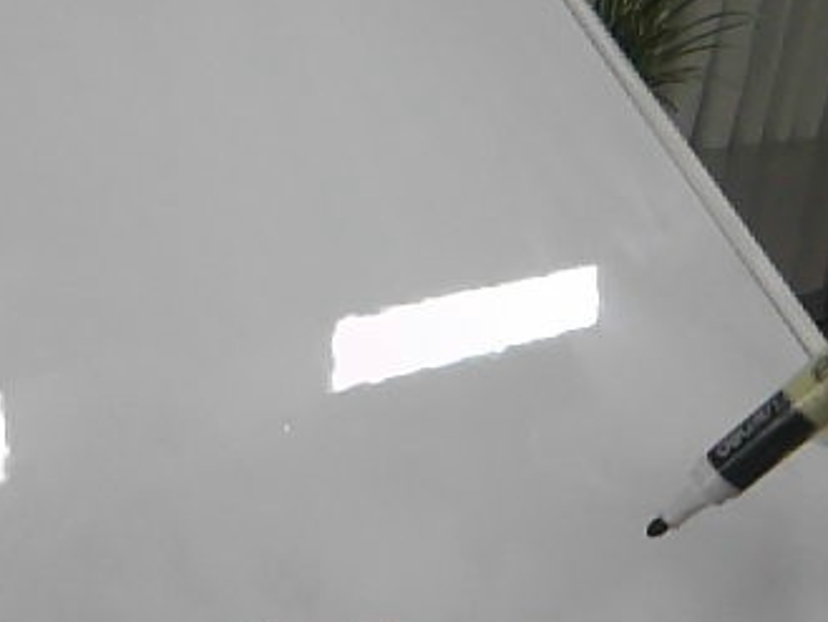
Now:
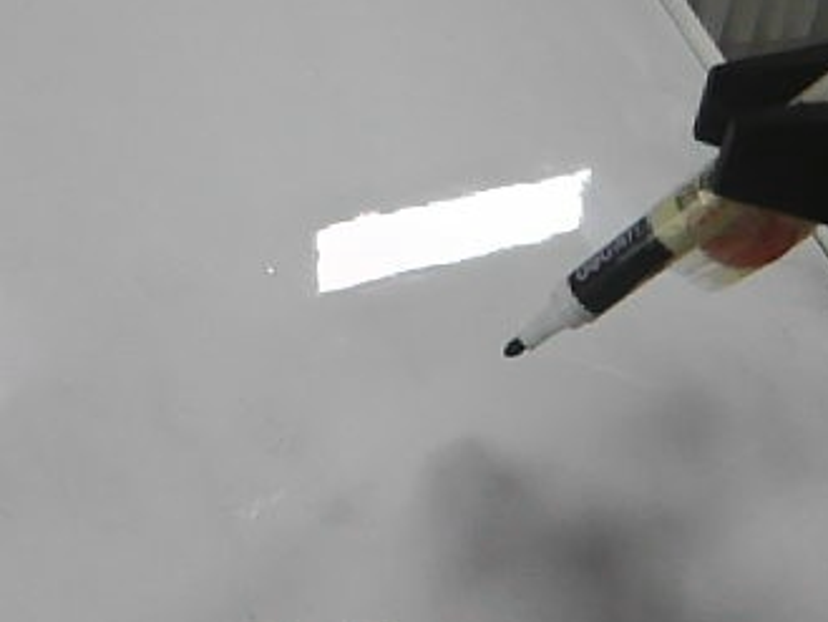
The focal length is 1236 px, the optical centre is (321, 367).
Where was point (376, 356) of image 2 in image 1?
[385, 500]
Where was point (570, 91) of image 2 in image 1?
[571, 231]
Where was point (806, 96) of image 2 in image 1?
moved
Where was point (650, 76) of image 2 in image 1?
[650, 213]
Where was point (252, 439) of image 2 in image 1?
[265, 587]
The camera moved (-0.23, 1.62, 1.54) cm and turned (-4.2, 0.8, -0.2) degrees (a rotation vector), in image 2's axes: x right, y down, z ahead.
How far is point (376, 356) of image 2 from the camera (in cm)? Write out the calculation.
In image 1: (385, 500)
Lens distortion: small
With the camera's turn undone = (385, 500) rotated by (4.2, -0.8, 0.2) degrees = (367, 409)
Disparity in y = 409 - 356 = 53 px
Pixels from centre = 409 - 367 = 42 px
Depth = (focal length * move down - pixels from centre * move ahead) / disparity = (1236 * 1.62 - 42 * 1.54) / 53 = (2002.32 - 64.68) / 53 = 1937.64 / 53 = 36.6 cm
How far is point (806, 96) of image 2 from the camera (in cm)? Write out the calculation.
In image 1: it moved, so can't triangulate
Depth by eye ~ 30.1 cm
